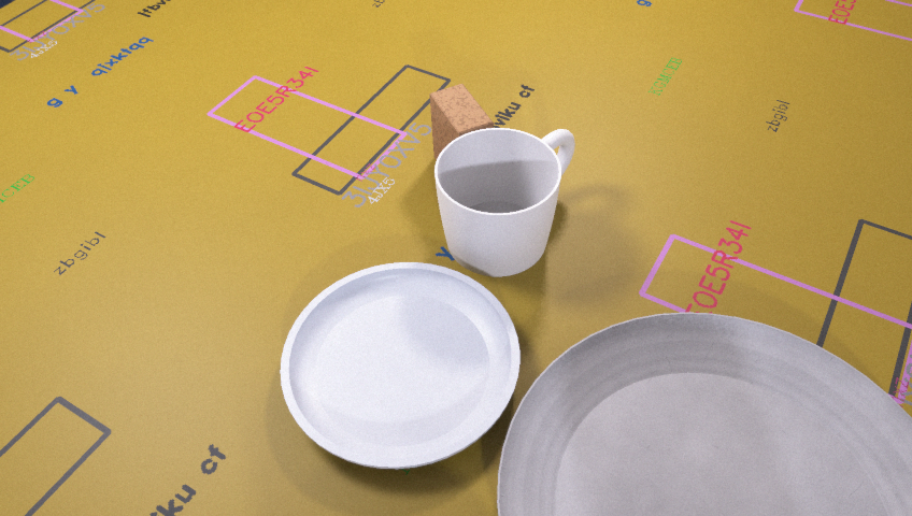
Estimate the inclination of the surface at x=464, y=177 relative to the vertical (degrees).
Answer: 5
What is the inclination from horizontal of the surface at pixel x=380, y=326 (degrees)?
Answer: 0
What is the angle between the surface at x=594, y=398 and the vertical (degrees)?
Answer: 65
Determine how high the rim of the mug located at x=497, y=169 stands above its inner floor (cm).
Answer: 5.9
